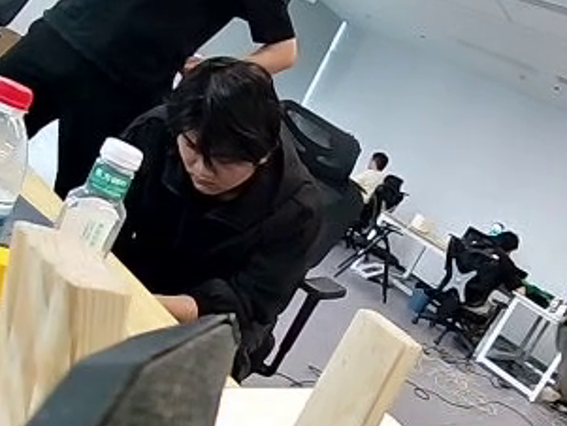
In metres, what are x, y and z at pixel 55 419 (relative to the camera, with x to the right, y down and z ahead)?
(-0.024, 0.023, 0.065)

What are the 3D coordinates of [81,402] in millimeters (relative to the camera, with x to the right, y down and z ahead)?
(-22, 21, 67)

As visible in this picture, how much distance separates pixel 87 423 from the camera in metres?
0.06

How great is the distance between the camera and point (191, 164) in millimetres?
1215

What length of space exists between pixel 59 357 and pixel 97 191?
0.56 metres

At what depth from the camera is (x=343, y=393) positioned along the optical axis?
0.735ft

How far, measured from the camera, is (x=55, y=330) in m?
0.15

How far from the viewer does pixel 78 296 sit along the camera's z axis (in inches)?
5.82

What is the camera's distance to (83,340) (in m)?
0.15

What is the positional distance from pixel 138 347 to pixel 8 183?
0.55 meters

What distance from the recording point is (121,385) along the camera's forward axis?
0.07 m

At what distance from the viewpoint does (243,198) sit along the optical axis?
1.28 m

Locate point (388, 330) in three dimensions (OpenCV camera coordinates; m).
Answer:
(0.042, 0.047, 0.220)

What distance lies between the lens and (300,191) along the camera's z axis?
131.9 centimetres
